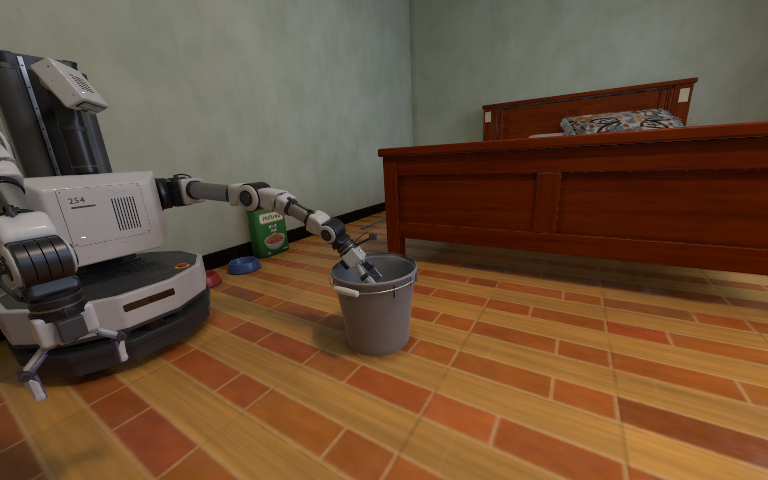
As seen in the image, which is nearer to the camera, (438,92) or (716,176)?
(716,176)

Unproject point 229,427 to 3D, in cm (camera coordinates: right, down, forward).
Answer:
(-37.1, 45.1, 73.2)

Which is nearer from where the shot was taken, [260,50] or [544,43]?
[260,50]

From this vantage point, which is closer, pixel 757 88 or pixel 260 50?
pixel 260 50

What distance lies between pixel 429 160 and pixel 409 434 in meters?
1.20

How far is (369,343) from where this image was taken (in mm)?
941

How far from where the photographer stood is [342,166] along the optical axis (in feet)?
9.16

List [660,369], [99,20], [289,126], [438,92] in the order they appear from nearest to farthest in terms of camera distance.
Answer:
[660,369] → [99,20] → [289,126] → [438,92]

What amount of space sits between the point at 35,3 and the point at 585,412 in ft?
7.52

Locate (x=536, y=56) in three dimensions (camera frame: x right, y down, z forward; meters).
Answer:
(1.506, -1.812, 3.009)

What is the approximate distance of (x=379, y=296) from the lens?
2.872 ft

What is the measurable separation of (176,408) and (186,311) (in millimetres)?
387

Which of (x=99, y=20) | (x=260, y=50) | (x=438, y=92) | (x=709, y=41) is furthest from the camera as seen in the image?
(x=438, y=92)

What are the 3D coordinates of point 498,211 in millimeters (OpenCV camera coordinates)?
(539, -134, 1434)

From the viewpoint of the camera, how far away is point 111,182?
970 mm

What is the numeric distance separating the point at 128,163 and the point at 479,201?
169.7 cm

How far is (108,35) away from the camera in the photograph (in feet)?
4.46

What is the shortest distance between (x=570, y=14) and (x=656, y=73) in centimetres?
91.4

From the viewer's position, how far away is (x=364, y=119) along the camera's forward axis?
300.5 centimetres

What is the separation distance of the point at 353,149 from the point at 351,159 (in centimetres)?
10.1

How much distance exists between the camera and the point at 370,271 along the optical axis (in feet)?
3.41

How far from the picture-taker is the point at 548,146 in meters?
1.23

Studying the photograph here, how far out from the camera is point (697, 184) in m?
1.06
